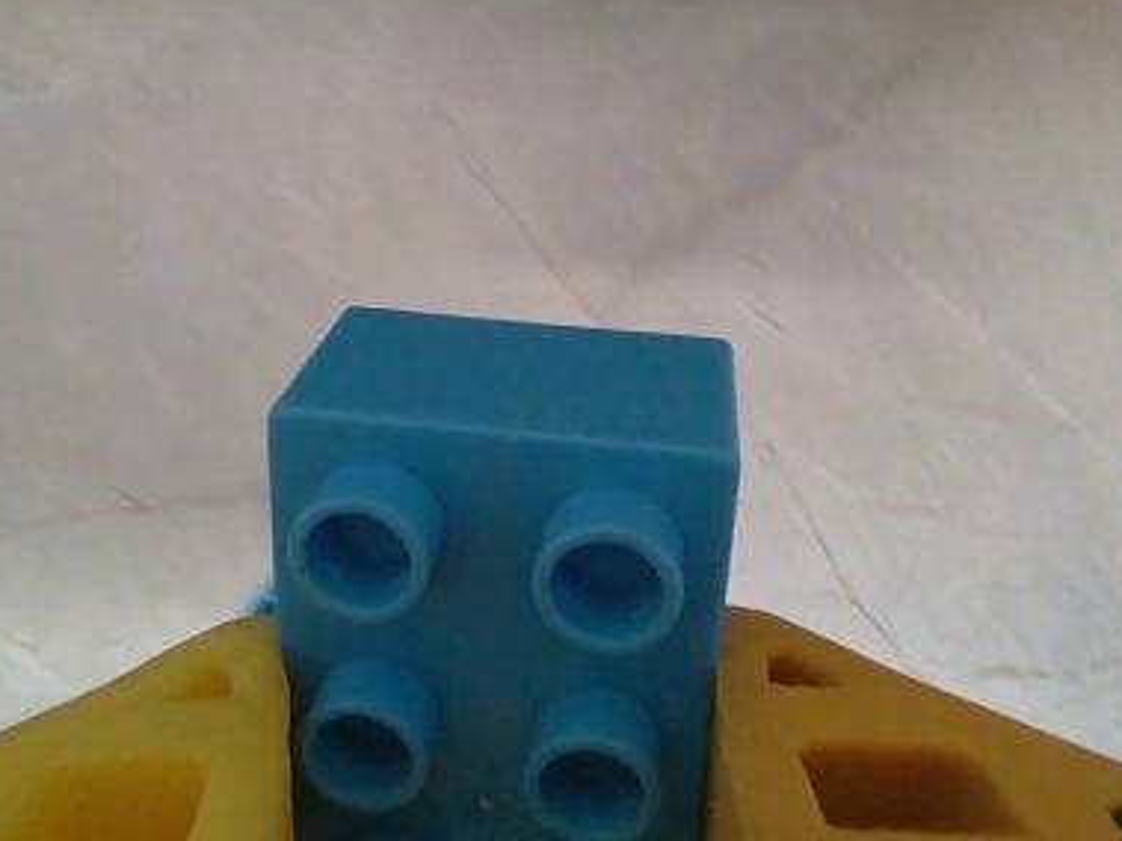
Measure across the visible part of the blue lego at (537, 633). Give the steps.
Physical size ≈ 3.0 cm
Edges: (282, 633), (720, 633)
Size in pixels = 720 - 282 = 438 px
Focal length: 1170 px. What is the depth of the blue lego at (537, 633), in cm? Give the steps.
Distance = focal length * physical size / size in pixels = 1170 * 3.0 / 438 = 8.0 cm
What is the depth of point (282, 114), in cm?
19.7
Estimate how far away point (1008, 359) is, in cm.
17.2
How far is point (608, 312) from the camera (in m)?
0.187
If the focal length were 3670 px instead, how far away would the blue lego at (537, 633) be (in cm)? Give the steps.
Distance = focal length * physical size / size in pixels = 3670 * 3.0 / 438 = 25.1 cm
